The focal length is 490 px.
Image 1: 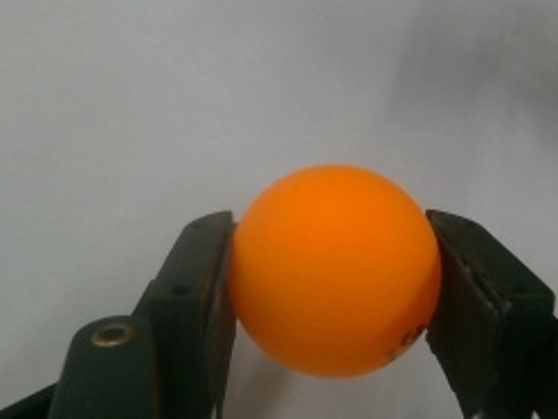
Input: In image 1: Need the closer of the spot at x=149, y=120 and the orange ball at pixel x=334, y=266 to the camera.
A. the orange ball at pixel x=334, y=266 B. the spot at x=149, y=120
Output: A
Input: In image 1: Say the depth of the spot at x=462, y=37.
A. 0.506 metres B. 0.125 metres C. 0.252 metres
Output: C
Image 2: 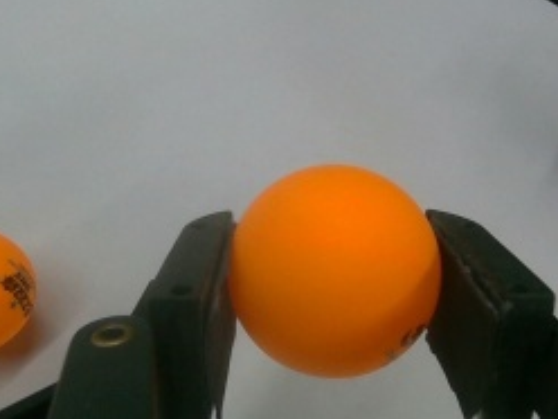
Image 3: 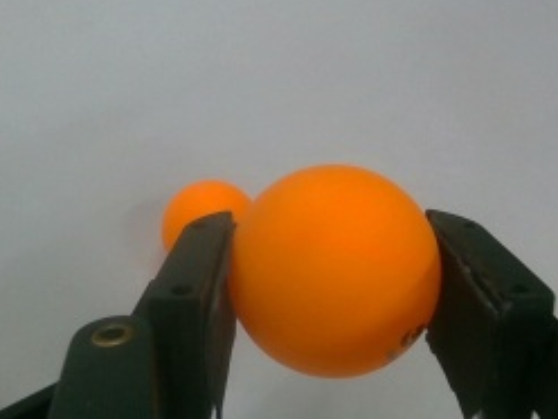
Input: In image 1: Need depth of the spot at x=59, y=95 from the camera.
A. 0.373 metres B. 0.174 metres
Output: B
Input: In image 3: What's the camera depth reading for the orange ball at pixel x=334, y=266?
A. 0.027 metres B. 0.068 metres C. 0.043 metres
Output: B
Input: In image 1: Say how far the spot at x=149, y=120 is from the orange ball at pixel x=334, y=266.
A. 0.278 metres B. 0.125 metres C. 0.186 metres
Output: B
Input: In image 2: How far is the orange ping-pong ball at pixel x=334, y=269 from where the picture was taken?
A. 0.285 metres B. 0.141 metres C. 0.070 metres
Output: C
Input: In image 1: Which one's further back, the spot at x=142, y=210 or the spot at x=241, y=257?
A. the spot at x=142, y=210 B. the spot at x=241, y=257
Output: A
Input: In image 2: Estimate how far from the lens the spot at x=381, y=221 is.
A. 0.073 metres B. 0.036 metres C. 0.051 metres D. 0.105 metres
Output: A
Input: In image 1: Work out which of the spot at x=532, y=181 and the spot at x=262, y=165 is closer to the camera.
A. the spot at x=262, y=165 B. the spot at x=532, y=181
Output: A
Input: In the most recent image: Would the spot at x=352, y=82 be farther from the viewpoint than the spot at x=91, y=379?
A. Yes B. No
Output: A
